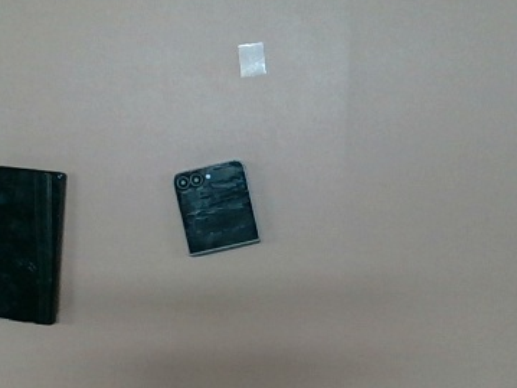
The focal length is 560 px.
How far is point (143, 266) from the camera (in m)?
0.57
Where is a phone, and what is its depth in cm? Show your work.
Position in the image: (28, 205)
Opposite edges: (21, 321), (30, 171)
Apparent size = sqrt((30 - 21)**2 + (321 - 171)**2) = 150 px
Physical size ~ 15.3 cm
Depth = focal length * physical size / apparent size = 560 * 15.3 / 150 = 57.1 cm
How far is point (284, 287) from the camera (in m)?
0.56
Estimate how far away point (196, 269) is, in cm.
56.8
